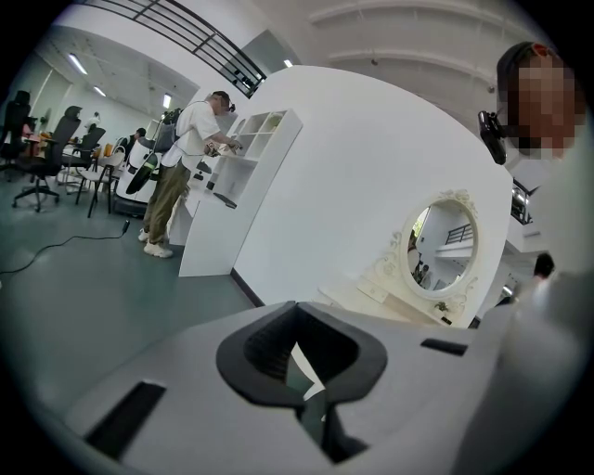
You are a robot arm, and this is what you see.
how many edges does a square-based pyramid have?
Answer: 8 edges
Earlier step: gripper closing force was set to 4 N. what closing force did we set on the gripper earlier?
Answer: The gripper closing force was set to 4 N.
How far away from the viewer does the person at (185, 157) sit?
Answer: About 91.2 centimetres
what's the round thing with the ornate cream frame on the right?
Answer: It's a mirror with a decorative carved frame.
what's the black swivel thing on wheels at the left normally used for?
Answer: sitting at a desk
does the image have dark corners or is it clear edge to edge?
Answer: The corners are dark, with a strong fisheye look.
